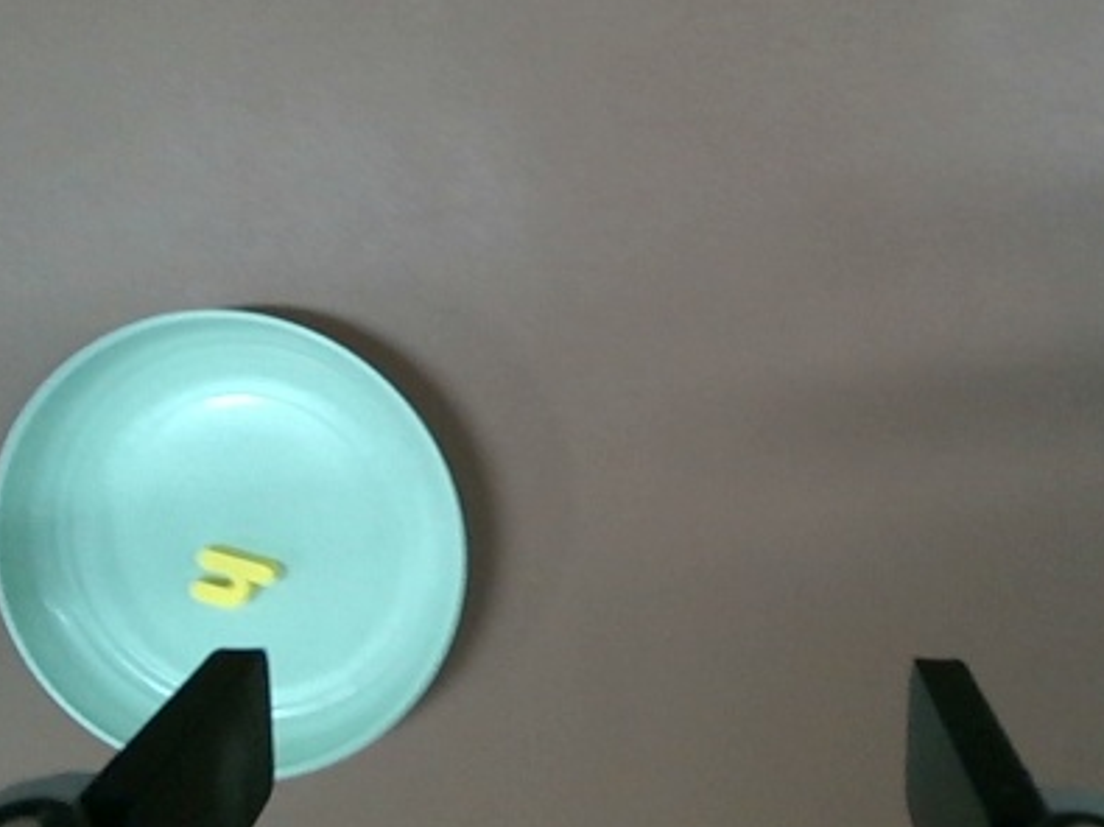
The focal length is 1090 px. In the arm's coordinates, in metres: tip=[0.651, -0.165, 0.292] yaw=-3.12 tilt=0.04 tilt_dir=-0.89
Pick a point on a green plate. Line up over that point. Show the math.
Green plate: at (233, 431)
Spot straight below the gripper: (654, 409)
Error right in the image: about -0.179 m
Error up in the image: about -0.007 m
Image right, in the arm's axes = (cos(yaw), sin(yaw)) = (cos(-3.12), sin(-3.12)) = (-1.000, -0.022)
Image up, in the arm's axes = (-sin(yaw), cos(yaw)) = (0.022, -1.000)
Move = error right * image right + error up * image up = -0.179 * (-1.000, -0.022) + (-0.007) * (0.022, -1.000) = (0.179, 0.011) m
New position = tip + move = (0.651, -0.165) + (0.179, 0.011) = (0.830, -0.154) m
Length of the move = sqrt(0.179^2 + 0.011^2) = 0.179 m
Lined up before the move (within 0.02 m)? 0.179 >= 0.02, so no
